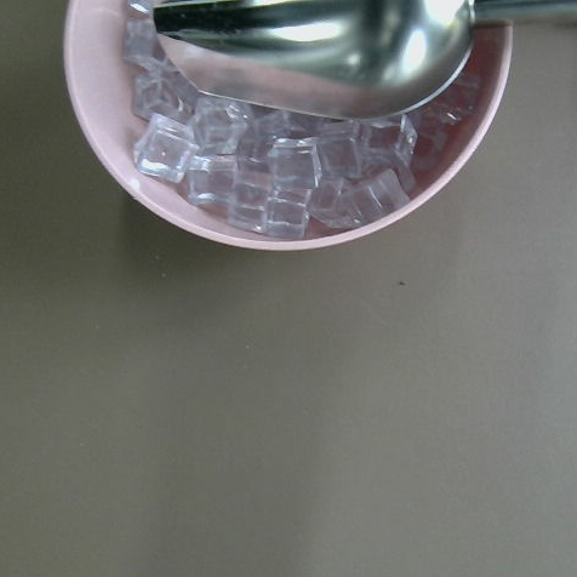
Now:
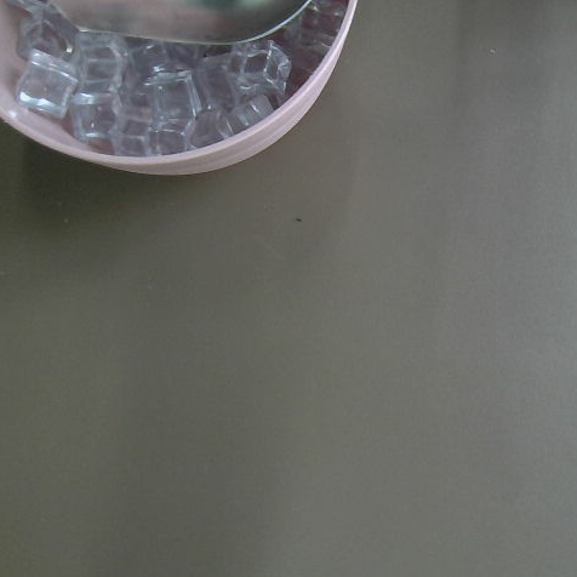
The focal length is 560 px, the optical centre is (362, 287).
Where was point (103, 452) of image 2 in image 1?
[198, 516]
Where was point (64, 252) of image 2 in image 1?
[162, 307]
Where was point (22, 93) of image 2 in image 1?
[144, 160]
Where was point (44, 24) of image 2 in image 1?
[163, 84]
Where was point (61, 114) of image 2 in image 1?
[177, 178]
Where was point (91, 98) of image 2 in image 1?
[205, 162]
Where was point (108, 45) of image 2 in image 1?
[226, 108]
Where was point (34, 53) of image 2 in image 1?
[157, 119]
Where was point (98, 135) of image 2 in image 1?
[209, 197]
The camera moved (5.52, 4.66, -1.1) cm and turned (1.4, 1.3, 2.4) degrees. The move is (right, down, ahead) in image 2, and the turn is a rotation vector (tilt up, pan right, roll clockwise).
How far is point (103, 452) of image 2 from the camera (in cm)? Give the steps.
In image 1: (198, 516)
Lens distortion: small
With the camera's turn undone = (198, 516) rotated by (-1.4, -1.3, -2.4) degrees = (193, 541)
Parallax in x = 193 - 103 = 90 px
Pixels from centre = 193 - 362 = -169 px
Depth = (focal length * move right - pixels from centre * move ahead) / parallax = (560 * 5.52 - (-169) * (-1.1)) / 90 = (3091.2 - 185.9) / 90 = 2905.3 / 90 = 32.3 cm
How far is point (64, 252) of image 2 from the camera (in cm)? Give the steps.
In image 1: (162, 307)
Lens distortion: small
With the camera's turn undone = (162, 307) rotated by (-1.4, -1.3, -2.4) degrees = (149, 330)
Parallax in x = 149 - 64 = 85 px
Pixels from centre = 149 - 362 = -213 px
Depth = (focal length * move right - pixels from centre * move ahead) / parallax = (560 * 5.52 - (-213) * (-1.1)) / 85 = (3091.2 - 234.3) / 85 = 2856.9 / 85 = 33.6 cm
